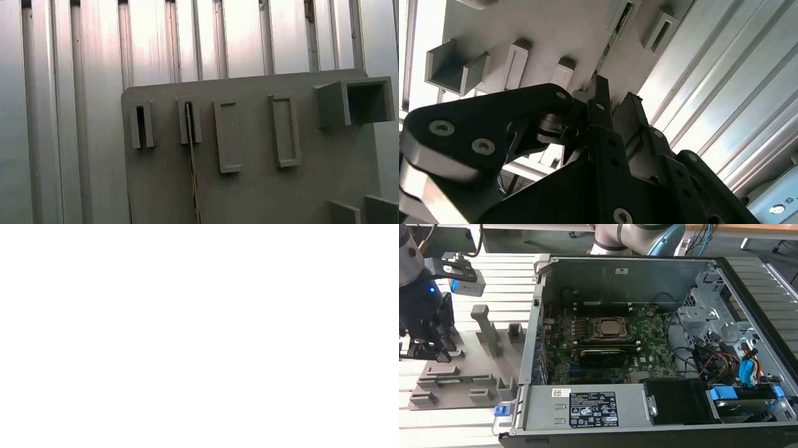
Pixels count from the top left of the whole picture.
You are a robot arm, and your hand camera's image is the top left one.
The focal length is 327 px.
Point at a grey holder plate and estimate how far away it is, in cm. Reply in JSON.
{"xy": [285, 216], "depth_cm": 26.6}
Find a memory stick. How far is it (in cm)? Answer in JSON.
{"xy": [193, 174], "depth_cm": 25.8}
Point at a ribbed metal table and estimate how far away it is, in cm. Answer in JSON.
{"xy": [22, 134], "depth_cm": 26.5}
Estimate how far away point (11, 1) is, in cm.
26.8
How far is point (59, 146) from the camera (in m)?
0.27
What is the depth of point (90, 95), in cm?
26.9
